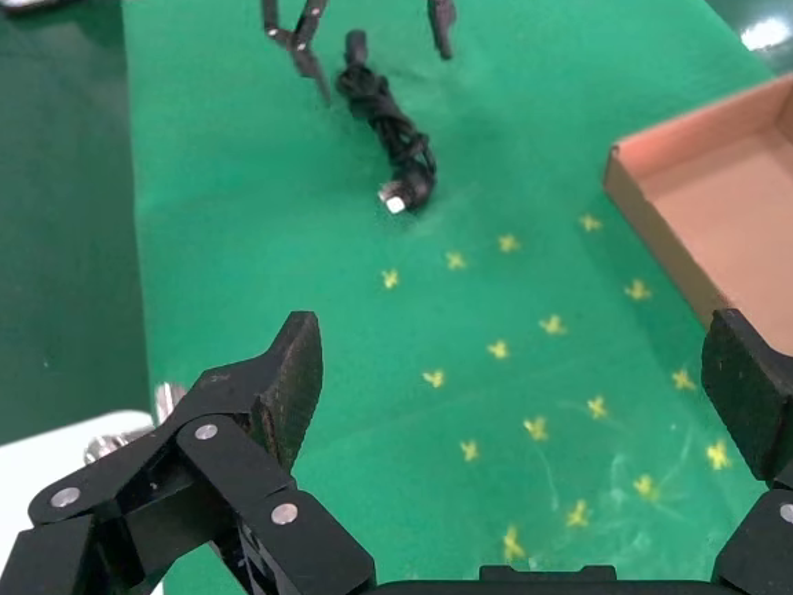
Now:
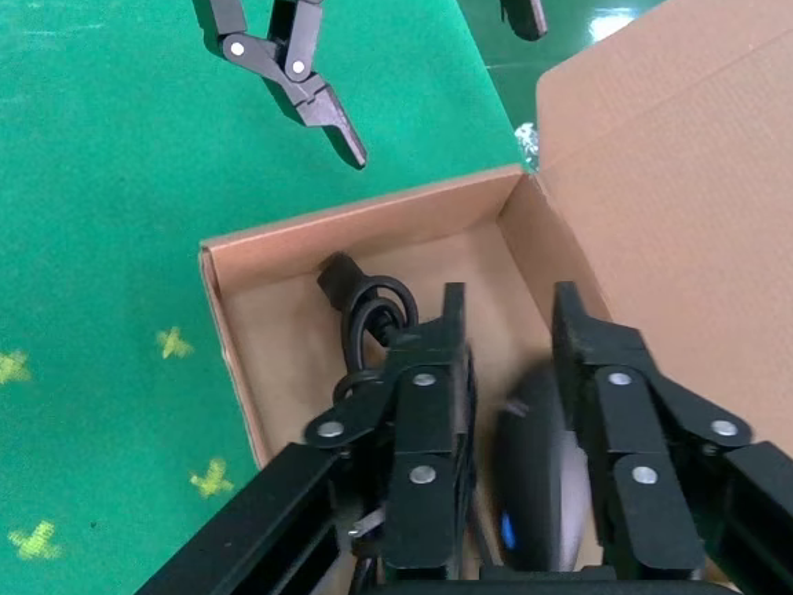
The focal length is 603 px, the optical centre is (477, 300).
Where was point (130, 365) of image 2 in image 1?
[570, 235]
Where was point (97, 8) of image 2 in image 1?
[483, 52]
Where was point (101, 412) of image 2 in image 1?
[563, 261]
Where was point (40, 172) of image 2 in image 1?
[487, 144]
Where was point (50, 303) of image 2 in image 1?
[517, 209]
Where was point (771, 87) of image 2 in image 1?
out of view
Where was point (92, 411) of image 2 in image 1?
[559, 260]
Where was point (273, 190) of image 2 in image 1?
[618, 132]
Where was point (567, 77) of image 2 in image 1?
out of view
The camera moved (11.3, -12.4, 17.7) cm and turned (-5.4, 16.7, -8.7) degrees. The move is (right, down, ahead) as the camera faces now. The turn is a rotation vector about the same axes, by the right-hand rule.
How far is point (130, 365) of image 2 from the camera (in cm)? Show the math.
Same point in image 1: (570, 235)
Lens distortion: small
Corrected for the turn = (570, 235) rotated by (5.4, -16.7, 8.7) degrees = (407, 179)
Disparity in x = 407 - 130 = 277 px
Pixels from centre = 407 - 477 = -70 px
Depth = (focal length × move right - pixels from centre × move ahead) / disparity = (603 × 11.3 - (-70) × 17.7) / 277 = (6813.9 - (-1239)) / 277 = 8052.9 / 277 = 29.1 cm
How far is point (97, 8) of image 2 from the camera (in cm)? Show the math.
Same point in image 1: (483, 52)
Lens distortion: small
Corrected for the turn = (483, 52) rotated by (5.4, -16.7, 8.7) degrees = (345, -37)
Disparity in x = 345 - 97 = 248 px
Pixels from centre = 345 - 477 = -132 px
Depth = (focal length × move right - pixels from centre × move ahead) / disparity = (603 × 11.3 - (-132) × 17.7) / 248 = (6813.9 - (-2336.4)) / 248 = 9150.3 / 248 = 36.9 cm
